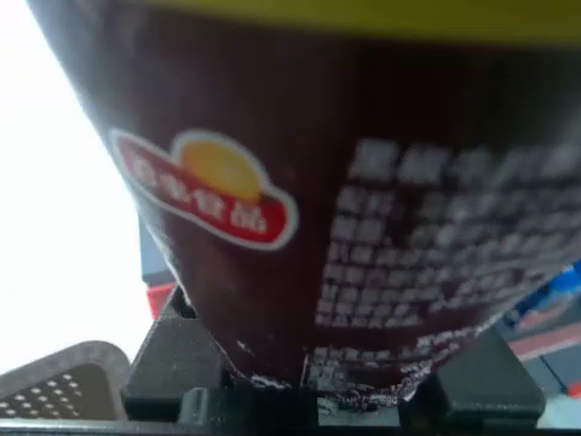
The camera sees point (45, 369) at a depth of 11.2 inches.
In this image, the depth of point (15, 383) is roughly 10.9 inches.
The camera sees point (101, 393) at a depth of 12.1 inches.
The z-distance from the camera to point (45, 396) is 11.3 inches.
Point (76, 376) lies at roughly 11.4 inches from the camera.
